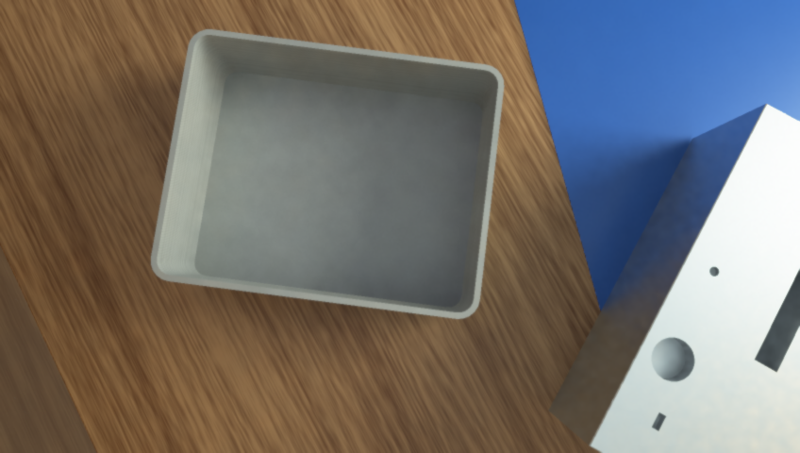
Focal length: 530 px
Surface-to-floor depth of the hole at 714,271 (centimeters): 0.3
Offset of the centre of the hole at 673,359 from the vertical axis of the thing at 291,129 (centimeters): 20.5
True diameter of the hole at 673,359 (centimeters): 2.2
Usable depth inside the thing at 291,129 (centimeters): 5.4
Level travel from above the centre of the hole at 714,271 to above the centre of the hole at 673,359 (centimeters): 5.1
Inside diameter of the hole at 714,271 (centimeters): 0.5
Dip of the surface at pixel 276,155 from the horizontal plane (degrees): 0
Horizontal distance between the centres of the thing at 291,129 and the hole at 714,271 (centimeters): 21.0
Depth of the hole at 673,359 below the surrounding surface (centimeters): 0.9
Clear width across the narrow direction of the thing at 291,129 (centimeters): 13.7
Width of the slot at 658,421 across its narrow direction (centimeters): 0.4
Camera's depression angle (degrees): 84
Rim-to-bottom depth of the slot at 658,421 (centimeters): 0.4
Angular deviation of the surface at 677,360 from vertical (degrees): 90
